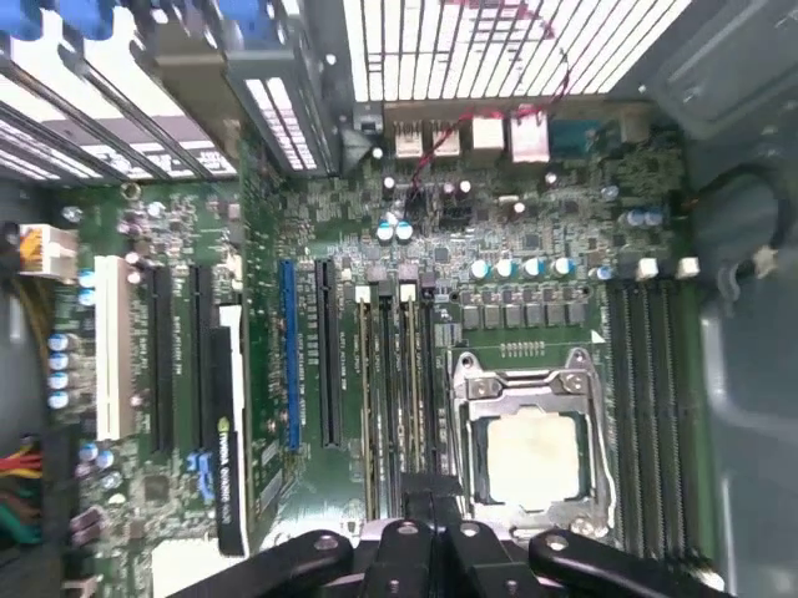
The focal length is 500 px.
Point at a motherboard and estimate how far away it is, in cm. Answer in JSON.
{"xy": [276, 348], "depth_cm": 21.1}
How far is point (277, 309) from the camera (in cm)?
21.7
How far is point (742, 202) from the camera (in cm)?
21.5
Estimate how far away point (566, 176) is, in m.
0.25
